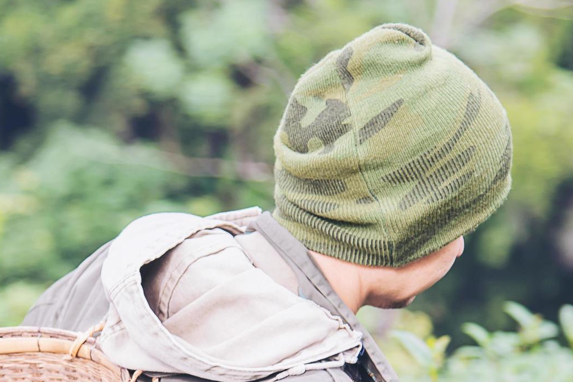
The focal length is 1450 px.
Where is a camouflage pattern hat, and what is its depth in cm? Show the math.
Pixel: (388, 150)
Opposite edges: (284, 225), (481, 82)
Size in pixels = sqrt((481 - 284)**2 + (225 - 82)**2) = 243 px
True size ~ 24.9 cm
Depth = focal length * true size / size in pixels = 1450 * 24.9 / 243 = 148.6 cm
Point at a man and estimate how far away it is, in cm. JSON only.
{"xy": [286, 346], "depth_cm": 137.7}
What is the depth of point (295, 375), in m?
1.376
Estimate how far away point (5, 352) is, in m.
1.599
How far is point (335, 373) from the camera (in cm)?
139.6
